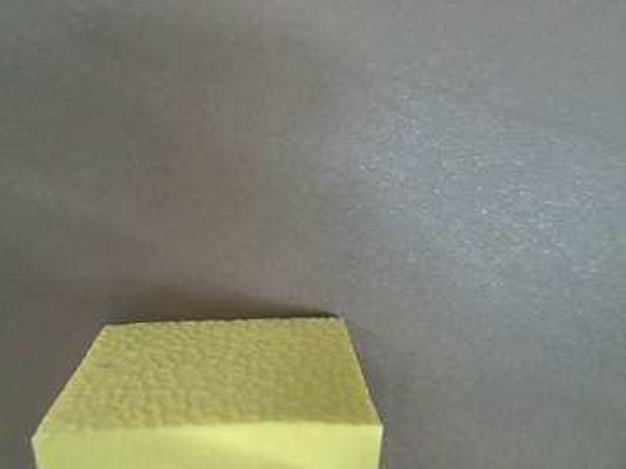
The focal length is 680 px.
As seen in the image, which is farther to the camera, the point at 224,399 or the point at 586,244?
the point at 586,244

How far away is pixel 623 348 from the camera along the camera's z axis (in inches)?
7.24

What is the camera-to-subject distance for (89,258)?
0.17 metres

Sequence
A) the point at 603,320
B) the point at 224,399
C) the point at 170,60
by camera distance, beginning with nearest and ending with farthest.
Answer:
the point at 224,399 < the point at 170,60 < the point at 603,320

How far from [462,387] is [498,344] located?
0.047 ft

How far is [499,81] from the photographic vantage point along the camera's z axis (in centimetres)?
16.9

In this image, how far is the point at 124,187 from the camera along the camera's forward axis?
6.50 inches

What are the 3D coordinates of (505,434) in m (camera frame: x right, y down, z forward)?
(0.051, 0.053, 0.185)

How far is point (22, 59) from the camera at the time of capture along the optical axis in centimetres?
15.8

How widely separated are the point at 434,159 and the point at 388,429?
7.1 centimetres

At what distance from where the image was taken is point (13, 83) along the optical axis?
0.16m

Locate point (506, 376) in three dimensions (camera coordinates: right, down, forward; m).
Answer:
(0.050, 0.037, 0.182)

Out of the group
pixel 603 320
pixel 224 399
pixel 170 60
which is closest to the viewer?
pixel 224 399

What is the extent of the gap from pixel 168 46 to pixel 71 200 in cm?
4.4

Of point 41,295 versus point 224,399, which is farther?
point 41,295

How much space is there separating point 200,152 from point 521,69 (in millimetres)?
81

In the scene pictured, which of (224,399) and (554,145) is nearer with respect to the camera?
(224,399)

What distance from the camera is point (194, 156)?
6.52 inches

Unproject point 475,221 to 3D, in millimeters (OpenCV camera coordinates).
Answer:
(40, -3, 174)

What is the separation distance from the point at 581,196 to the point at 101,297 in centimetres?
12.3

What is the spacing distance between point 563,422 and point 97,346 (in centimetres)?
12.3

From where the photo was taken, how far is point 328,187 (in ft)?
0.56

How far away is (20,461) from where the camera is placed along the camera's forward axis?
17.4 cm
